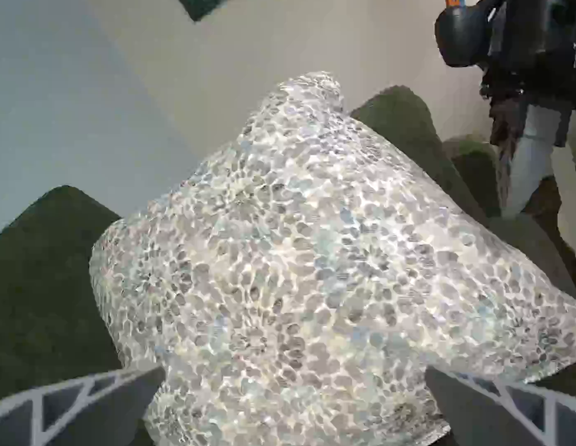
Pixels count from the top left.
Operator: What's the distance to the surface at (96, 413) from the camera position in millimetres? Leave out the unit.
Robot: 81
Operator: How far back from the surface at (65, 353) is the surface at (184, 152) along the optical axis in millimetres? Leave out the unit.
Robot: 1181
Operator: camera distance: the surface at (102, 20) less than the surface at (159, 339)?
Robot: No
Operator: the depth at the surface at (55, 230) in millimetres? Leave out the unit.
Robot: 672
